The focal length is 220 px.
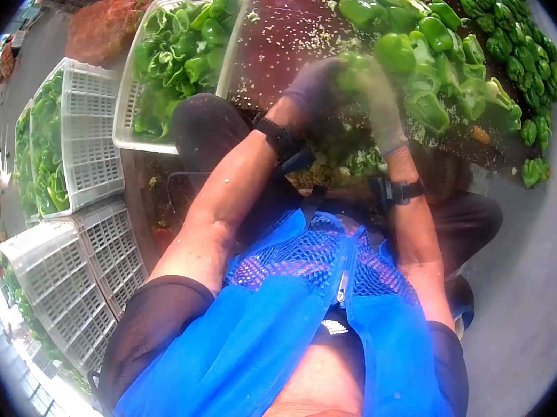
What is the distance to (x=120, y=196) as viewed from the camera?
0.63 metres

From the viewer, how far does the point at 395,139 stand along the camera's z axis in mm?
272

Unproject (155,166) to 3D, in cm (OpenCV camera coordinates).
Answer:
(-49.9, -16.8, 75.4)

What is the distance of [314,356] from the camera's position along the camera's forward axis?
14.9cm

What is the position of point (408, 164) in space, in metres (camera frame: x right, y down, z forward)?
(0.193, -0.064, 0.270)

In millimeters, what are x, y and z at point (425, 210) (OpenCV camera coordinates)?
(219, 5, 266)

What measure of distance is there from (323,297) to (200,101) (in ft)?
1.01

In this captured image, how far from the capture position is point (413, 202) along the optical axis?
0.897 ft

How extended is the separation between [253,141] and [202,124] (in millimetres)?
85

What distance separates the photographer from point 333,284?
0.20 meters

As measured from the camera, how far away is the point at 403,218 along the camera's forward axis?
11.44 inches

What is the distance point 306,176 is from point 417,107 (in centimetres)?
39.0

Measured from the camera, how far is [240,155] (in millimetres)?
287

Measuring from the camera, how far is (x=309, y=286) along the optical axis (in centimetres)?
19.3

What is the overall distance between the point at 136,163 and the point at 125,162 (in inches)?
2.15

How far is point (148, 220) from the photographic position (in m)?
0.76
